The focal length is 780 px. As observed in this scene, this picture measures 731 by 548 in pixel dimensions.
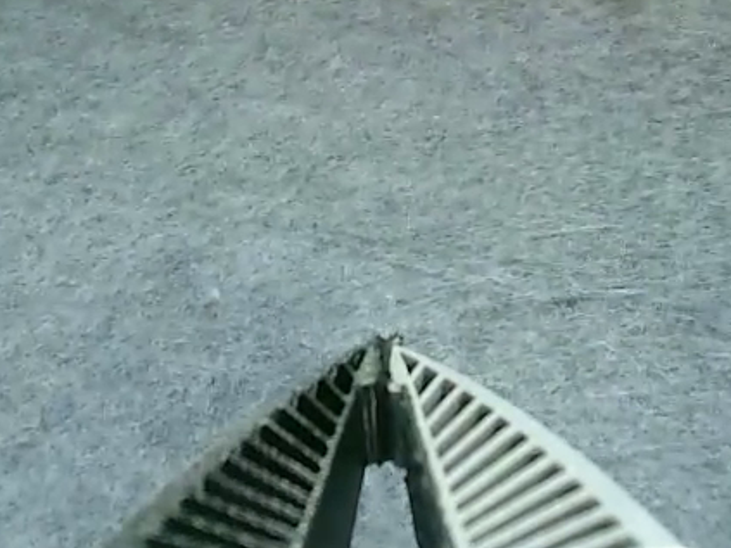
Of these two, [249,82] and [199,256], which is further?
[249,82]

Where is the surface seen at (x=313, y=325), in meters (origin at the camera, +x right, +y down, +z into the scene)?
(-0.016, 0.016, 0.243)

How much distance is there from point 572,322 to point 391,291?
0.186 ft

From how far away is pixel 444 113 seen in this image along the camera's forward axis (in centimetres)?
28.5

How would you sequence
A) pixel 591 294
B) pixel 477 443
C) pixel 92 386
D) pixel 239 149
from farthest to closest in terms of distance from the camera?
pixel 239 149
pixel 92 386
pixel 591 294
pixel 477 443

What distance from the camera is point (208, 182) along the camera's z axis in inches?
11.52

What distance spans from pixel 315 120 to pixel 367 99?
0.85 inches

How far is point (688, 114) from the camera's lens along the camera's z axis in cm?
25.7

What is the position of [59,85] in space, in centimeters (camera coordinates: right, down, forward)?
(-13.4, -8.3, 35.2)

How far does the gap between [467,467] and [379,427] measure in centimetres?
2.8

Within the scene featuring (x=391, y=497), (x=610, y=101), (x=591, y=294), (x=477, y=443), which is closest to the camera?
(x=477, y=443)

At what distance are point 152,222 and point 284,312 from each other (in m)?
0.070

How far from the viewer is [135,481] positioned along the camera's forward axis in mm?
225

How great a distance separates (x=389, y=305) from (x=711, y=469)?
10.1 centimetres

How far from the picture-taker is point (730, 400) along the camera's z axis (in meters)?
0.198

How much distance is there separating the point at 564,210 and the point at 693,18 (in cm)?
10.5

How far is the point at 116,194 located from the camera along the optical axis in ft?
0.984

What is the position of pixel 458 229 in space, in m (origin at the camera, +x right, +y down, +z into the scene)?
(0.030, -0.015, 0.252)

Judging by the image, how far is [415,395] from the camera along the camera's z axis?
0.116 metres

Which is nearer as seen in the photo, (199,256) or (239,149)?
(199,256)

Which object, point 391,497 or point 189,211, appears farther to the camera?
point 189,211

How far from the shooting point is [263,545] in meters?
0.087

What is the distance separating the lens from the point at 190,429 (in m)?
0.231
